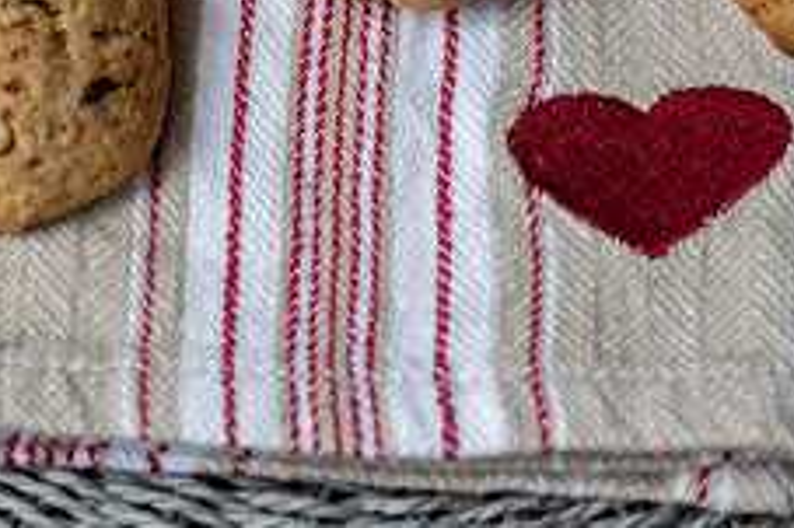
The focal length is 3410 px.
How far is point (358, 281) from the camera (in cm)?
56.2
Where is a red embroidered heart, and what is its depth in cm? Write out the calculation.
Location: (648, 159)
Opposite edges: (519, 166), (788, 145)
Size in the image = √((788 - 519)² + (166 - 145)²) = 270 px
Actual size ≈ 4.5 cm
Depth = focal length · actual size / size in the image = 3410 · 4.5 / 270 = 56.8 cm
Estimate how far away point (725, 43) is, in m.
0.58
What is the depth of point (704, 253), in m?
0.56
